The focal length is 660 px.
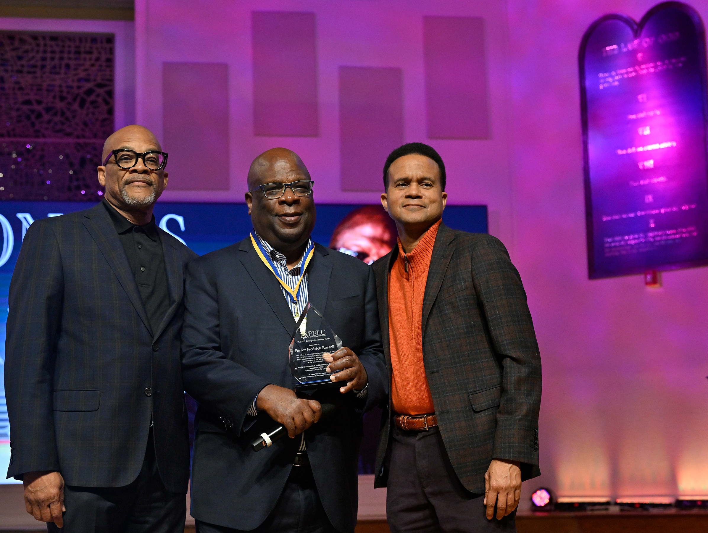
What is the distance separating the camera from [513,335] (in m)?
2.29

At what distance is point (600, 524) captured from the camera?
4.35 meters

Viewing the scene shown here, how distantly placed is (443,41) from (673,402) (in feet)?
10.3

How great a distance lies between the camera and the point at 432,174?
2576 millimetres

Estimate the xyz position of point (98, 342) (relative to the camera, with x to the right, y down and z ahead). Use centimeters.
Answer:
(-87, 26, 226)

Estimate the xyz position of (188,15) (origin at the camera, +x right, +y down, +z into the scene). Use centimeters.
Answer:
(-122, -185, 488)

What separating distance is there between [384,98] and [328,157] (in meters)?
0.63

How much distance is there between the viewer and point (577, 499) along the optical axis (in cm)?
465

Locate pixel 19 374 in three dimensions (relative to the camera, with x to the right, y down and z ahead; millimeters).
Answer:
(-1090, 350, 2158)

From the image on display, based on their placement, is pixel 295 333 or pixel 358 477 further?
pixel 358 477

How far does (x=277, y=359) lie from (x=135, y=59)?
3.52 metres

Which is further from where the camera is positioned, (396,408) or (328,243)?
(328,243)

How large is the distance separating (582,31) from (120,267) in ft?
13.6

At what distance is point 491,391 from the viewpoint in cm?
231

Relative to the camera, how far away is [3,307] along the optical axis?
4.54 m

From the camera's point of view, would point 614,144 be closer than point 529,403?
No

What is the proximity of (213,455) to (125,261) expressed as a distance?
758 mm

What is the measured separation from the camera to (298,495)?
2.22 metres

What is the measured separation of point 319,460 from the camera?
7.26ft

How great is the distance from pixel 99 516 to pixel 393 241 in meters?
3.05

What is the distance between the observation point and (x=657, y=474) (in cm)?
471
